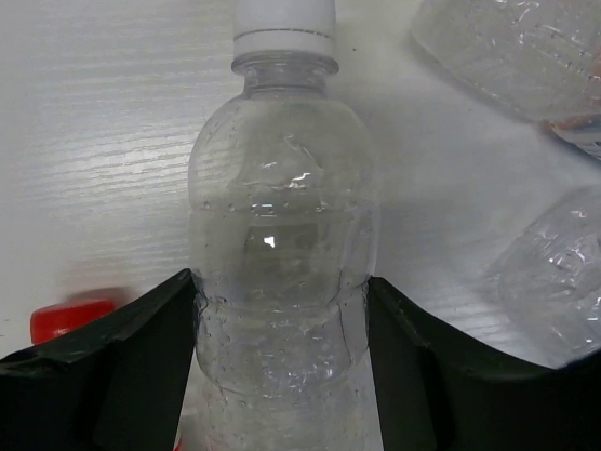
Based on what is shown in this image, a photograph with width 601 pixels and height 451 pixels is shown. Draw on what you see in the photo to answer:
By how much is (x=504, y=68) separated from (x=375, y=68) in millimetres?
51

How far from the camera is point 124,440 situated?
0.281 feet

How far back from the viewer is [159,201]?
0.572 ft

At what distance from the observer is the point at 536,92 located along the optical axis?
139 mm

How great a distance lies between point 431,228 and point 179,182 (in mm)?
107

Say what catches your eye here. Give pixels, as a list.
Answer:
- clear white-capped bottle [283,178]

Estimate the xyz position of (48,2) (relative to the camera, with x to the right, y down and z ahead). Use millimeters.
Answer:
(-96, -84, 161)

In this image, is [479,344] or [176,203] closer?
[479,344]

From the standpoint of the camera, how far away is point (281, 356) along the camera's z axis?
0.416ft

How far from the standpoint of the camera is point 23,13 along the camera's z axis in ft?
0.53

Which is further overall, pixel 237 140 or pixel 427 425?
pixel 237 140

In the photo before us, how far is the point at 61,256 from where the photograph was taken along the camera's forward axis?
0.18 m

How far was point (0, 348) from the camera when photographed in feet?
0.59

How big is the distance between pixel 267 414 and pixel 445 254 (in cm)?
10.2

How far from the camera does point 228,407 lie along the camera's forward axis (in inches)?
5.12

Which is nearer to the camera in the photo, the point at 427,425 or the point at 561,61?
the point at 427,425

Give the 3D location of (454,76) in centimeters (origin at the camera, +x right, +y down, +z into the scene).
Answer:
(6.1, -5.9, 17.0)

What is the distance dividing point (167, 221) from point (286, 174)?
3.02 inches
